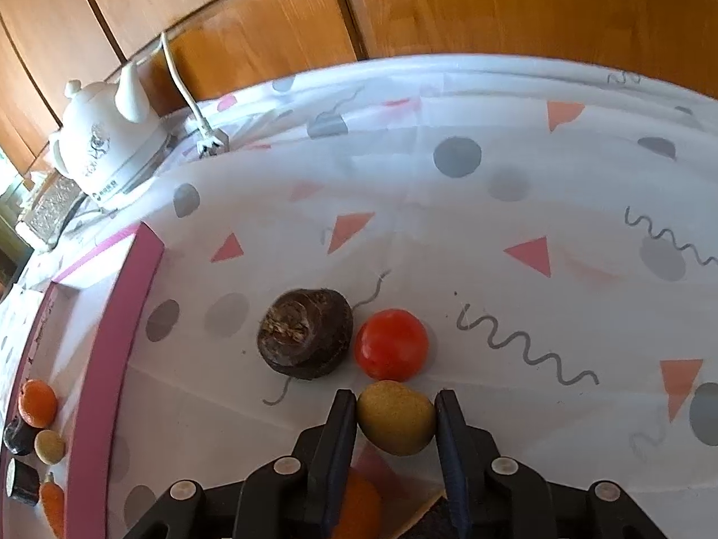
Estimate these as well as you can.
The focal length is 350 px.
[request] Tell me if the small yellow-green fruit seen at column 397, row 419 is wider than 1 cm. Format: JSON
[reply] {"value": true}
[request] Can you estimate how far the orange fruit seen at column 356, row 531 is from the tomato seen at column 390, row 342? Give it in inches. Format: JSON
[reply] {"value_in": 2.7}
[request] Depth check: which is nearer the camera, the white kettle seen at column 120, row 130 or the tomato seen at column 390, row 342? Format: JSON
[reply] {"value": "tomato"}
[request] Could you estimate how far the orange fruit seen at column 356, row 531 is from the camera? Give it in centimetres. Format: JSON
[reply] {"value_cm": 8.9}
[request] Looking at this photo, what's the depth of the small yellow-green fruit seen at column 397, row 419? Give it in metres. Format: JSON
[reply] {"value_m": 0.105}
